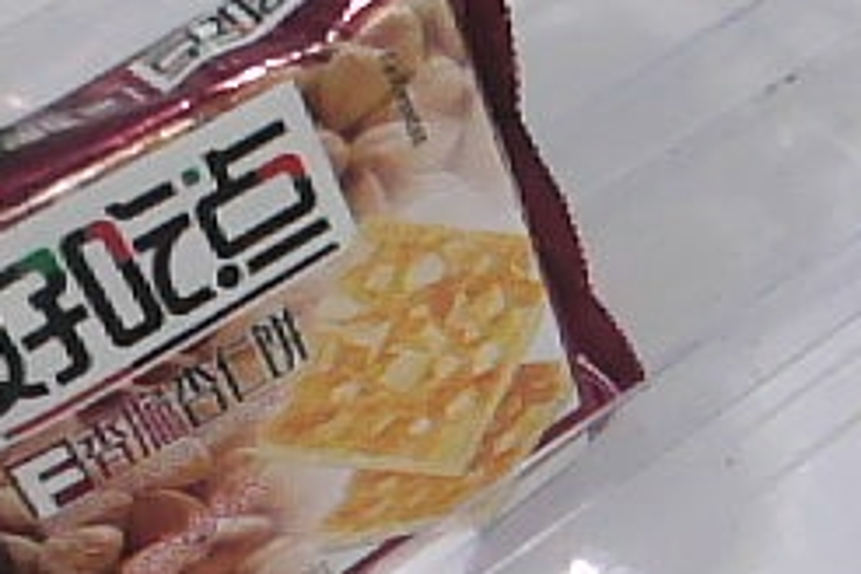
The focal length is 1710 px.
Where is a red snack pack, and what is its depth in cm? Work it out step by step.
Location: (239, 316)
Endpoints: (98, 80), (365, 568)
Span in the image = √((365 − 98)² + (568 − 80)²) = 556 px
True span ≈ 11.2 cm
Distance from the camera = focal length × true span ÷ span in the image = 1710 × 11.2 ÷ 556 = 34.4 cm
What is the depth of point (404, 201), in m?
0.33
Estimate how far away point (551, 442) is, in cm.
38.6
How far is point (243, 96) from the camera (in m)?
0.30
